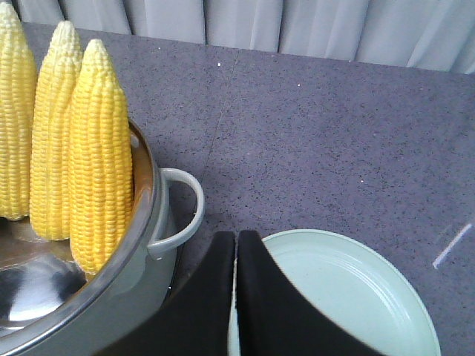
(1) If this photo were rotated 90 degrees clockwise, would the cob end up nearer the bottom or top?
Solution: top
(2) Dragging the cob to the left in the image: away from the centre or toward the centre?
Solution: away from the centre
